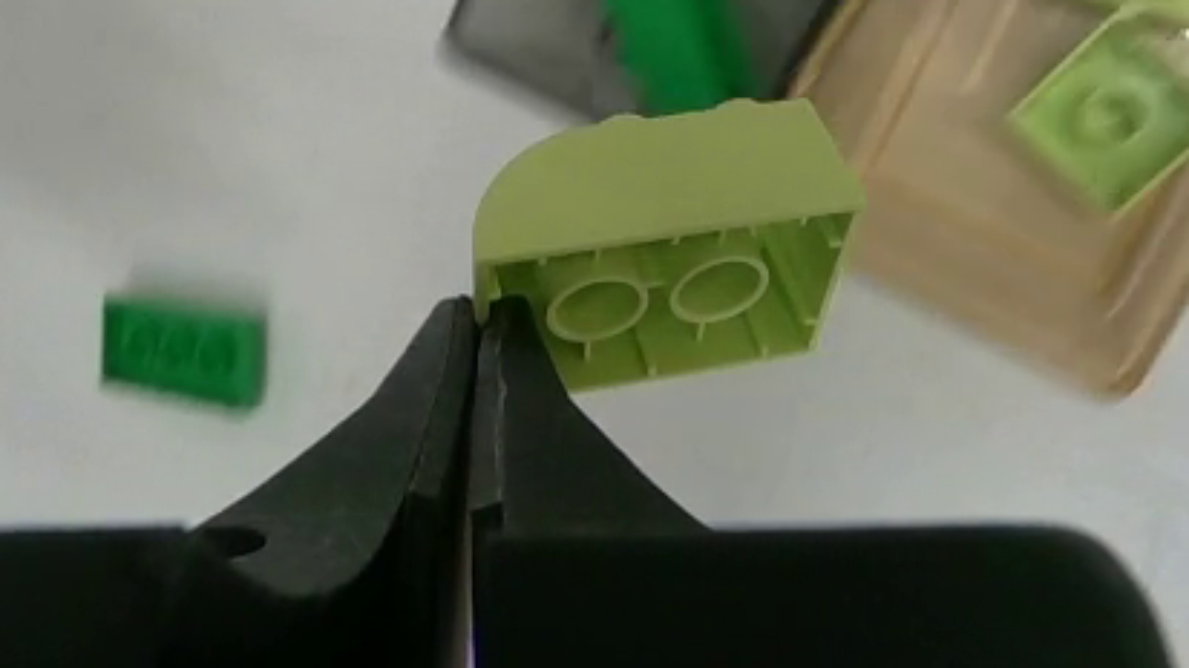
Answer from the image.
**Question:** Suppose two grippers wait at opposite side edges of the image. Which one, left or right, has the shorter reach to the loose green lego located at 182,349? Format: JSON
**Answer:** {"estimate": "left"}

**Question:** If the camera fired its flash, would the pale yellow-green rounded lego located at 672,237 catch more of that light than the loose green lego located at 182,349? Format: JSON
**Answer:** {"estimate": "yes"}

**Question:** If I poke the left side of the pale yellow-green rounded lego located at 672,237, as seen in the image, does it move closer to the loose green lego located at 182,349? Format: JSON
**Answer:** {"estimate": "no"}

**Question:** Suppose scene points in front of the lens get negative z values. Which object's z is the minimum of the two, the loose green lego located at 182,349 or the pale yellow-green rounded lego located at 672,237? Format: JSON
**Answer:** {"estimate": "the loose green lego"}

